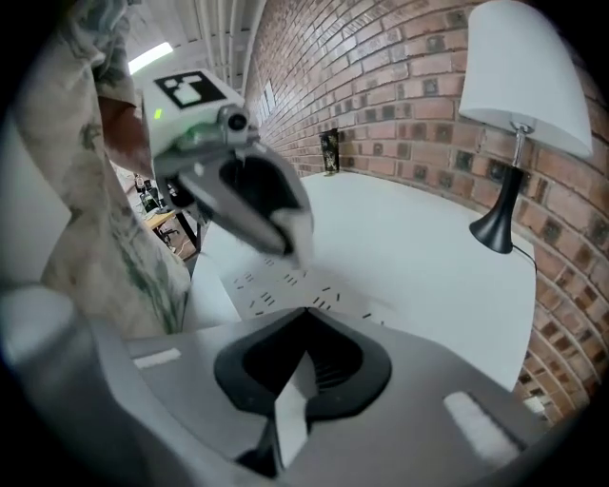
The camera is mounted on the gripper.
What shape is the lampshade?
A slightly tapered cylinder.

the depth at the spot at [285, 284]?
6.6 inches

Can you estimate how far the spot at [285, 284] is from the spot at [346, 155]?
27.3 inches

Estimate the distance that separates the spot at [363, 144] and the spot at [415, 301].
24.3 inches

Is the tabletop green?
No, it's white.

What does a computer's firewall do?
It filters network traffic to block unwanted connections.

If you measured from the camera, would the spot at [363, 144] or the spot at [409, 312] be closer?
The spot at [409, 312]

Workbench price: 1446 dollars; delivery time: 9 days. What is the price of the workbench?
The workbench costs 1446 dollars.

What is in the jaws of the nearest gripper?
A thin, pale, blade-like piece is between its jaws.

